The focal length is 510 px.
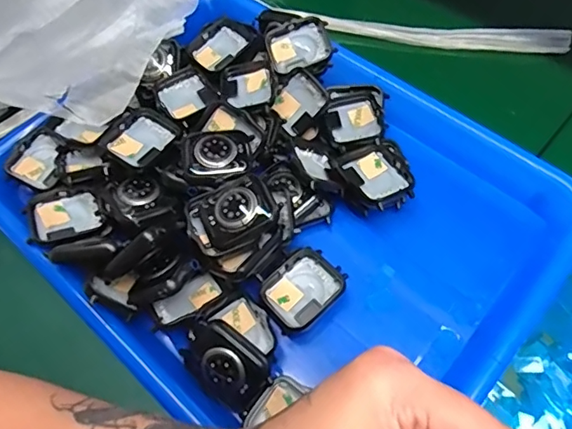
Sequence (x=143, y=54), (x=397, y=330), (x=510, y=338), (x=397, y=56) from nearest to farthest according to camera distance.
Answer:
(x=510, y=338) < (x=397, y=330) < (x=143, y=54) < (x=397, y=56)

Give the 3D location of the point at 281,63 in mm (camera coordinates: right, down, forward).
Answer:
(-3, -108, 355)

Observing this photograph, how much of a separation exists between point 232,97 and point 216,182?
2.93 inches

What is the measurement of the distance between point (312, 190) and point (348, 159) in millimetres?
34

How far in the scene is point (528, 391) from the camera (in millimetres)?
280

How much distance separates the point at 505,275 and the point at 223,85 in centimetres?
22.0

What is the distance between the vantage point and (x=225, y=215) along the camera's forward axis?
11.50 inches

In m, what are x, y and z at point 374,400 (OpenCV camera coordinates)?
(0.031, 0.064, 0.179)

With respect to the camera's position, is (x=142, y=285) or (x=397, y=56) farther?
(x=397, y=56)

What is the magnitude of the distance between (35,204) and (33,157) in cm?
5.1

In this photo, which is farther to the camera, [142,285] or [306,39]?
[306,39]

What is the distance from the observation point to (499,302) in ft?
0.974

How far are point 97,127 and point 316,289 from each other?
181 mm

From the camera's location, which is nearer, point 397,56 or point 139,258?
point 139,258

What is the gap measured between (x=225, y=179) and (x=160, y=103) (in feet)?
0.263

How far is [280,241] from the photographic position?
11.50 inches

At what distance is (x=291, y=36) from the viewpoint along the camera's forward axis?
0.355 m

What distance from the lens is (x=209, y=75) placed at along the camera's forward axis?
0.354m

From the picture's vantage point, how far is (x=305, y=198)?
0.319 metres

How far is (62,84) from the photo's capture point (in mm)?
330

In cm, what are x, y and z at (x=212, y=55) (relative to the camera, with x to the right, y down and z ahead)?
(-5.3, -11.7, 36.6)

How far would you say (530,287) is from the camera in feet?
0.932

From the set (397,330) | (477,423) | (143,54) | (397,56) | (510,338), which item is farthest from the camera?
(397,56)
